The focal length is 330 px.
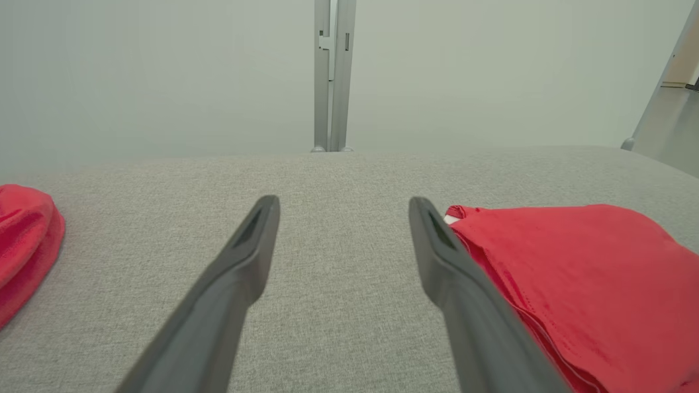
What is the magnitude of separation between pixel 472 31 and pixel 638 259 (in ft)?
2.129

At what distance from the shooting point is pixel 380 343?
0.216 metres

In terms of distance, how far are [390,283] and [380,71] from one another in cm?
59.7

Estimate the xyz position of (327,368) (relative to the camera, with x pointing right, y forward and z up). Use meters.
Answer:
(-0.013, 0.201, -0.106)

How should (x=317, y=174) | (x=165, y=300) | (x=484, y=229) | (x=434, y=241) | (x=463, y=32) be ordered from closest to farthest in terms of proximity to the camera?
(x=434, y=241) < (x=165, y=300) < (x=484, y=229) < (x=317, y=174) < (x=463, y=32)

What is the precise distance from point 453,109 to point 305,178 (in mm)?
579

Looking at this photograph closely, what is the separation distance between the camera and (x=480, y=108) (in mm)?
848

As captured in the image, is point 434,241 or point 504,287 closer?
point 434,241

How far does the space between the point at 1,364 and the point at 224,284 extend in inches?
9.17

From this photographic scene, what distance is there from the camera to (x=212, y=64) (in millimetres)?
653

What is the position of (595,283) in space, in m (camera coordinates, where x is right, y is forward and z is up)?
(0.167, 0.224, -0.059)

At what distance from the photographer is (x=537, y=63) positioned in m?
0.816

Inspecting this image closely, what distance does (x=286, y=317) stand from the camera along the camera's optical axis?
0.740ft

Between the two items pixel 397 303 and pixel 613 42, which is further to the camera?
pixel 613 42

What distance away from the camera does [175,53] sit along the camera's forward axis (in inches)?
24.66

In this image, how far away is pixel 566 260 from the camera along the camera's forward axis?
23.4 cm

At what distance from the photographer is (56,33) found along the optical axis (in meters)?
0.555
